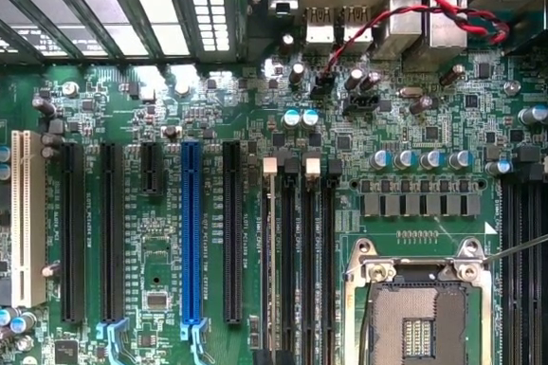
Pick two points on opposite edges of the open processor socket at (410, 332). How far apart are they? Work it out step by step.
Physical span: about 7.8 cm
Edges: (343, 333), (492, 332)
Apparent span = sqrt((492 - 343)^2 + (333 - 332)^2) = 149 px
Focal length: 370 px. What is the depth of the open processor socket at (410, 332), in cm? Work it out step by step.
Distance = focal length * physical span / apparent span = 370 * 7.8 / 149 = 19.4 cm
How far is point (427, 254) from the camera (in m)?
0.192
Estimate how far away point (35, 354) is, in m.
0.193
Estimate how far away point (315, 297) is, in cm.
19.1
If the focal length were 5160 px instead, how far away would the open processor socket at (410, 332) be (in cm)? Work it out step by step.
Distance = focal length * physical span / apparent span = 5160 * 7.8 / 149 = 270.1 cm
